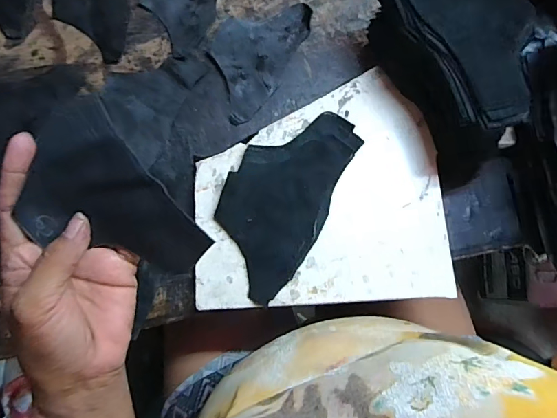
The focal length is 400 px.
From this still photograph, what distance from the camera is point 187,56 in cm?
40.7

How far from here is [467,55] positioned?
1.007 feet

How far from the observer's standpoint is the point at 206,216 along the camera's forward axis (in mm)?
356

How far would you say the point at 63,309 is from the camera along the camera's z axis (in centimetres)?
24.1

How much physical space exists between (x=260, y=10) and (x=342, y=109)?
0.490 feet

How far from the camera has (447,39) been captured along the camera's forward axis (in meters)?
0.307

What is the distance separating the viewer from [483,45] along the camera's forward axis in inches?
12.12

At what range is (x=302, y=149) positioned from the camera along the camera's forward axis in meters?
0.358

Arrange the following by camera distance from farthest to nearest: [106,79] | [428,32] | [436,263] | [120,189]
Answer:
1. [106,79]
2. [436,263]
3. [428,32]
4. [120,189]

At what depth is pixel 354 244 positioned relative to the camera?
1.159ft

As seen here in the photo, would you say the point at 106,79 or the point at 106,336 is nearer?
the point at 106,336

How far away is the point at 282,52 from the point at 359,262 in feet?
0.742

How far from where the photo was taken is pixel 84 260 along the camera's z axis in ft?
0.883

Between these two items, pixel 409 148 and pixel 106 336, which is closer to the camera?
pixel 106 336

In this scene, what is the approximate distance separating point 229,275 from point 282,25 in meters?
0.261

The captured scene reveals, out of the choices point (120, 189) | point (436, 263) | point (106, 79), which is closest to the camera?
point (120, 189)

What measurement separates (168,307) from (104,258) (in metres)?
0.106

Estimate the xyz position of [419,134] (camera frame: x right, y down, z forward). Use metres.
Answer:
(0.132, -0.070, 0.373)

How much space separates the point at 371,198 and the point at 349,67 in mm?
146

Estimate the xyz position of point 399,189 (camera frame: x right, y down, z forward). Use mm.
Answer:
(109, -18, 361)

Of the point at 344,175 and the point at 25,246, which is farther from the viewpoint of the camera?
the point at 344,175

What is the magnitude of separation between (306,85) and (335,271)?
0.190 m

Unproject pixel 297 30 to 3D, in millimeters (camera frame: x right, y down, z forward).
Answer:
(20, -186, 414)
